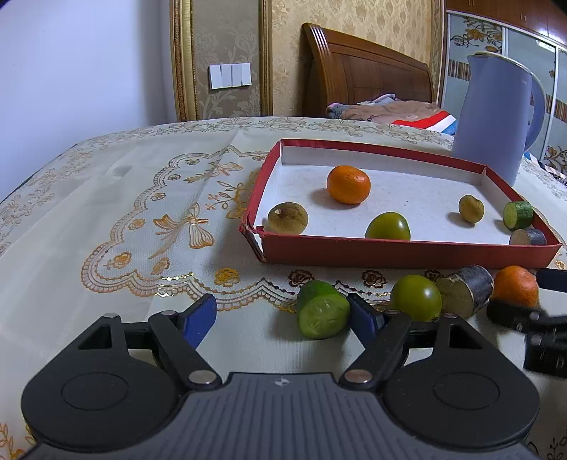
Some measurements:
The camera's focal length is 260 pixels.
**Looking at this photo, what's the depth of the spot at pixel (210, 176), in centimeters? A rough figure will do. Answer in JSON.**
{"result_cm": 30}

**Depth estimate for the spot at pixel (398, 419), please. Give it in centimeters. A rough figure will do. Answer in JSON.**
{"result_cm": 4}

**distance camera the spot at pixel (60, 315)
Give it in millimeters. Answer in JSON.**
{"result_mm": 141}

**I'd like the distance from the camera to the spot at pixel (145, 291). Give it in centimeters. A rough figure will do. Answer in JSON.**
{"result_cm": 17}

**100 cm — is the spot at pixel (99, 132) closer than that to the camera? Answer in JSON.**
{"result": true}

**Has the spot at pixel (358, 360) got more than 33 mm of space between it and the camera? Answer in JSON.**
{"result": true}

